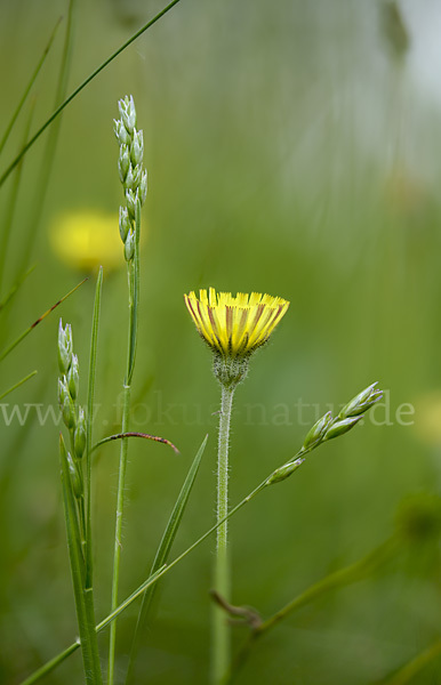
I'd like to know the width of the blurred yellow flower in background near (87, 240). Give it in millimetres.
20 mm

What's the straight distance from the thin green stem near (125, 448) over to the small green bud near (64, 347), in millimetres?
26 mm

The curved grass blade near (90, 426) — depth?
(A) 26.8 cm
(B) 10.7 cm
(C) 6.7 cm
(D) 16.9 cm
D

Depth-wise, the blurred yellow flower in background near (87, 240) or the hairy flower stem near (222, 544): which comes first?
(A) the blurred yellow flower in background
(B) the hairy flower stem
B

